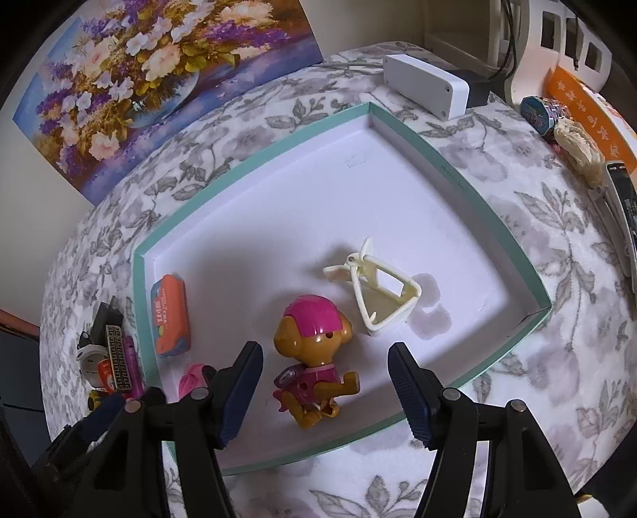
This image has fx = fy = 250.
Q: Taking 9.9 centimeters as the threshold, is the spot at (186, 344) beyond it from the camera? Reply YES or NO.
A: YES.
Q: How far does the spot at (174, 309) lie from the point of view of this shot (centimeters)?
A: Close to 17.8 centimeters.
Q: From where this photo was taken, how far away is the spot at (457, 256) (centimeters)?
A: Its depth is about 15.3 centimeters.
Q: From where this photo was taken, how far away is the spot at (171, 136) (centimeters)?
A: 33.3 centimeters or so.
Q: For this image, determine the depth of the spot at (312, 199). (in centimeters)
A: It's 19.6 centimeters away.
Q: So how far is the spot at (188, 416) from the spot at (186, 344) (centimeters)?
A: ~13.7 centimeters
